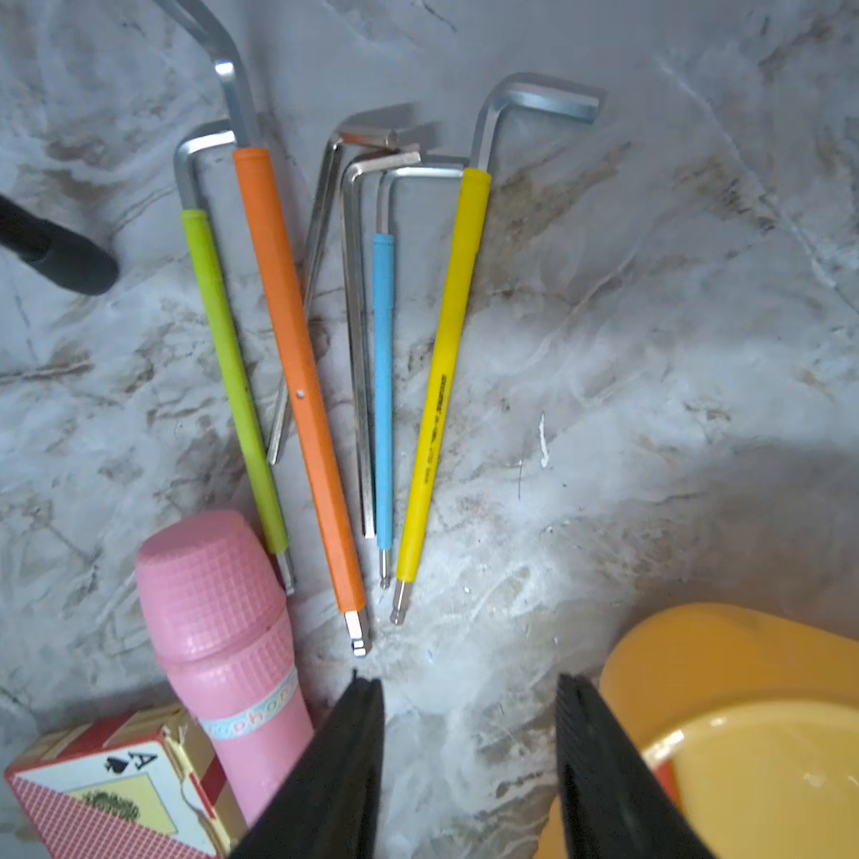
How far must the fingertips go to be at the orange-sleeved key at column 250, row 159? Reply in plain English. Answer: roughly 0.157 m
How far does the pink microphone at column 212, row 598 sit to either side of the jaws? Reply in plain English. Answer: Should be 0.088 m to the left.
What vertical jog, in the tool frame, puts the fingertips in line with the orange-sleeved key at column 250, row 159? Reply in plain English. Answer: It's 0.090 m up.
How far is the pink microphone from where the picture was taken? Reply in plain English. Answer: Its depth is about 0.161 m.
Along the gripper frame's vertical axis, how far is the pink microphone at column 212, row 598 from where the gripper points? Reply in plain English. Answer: Move 0.032 m down.
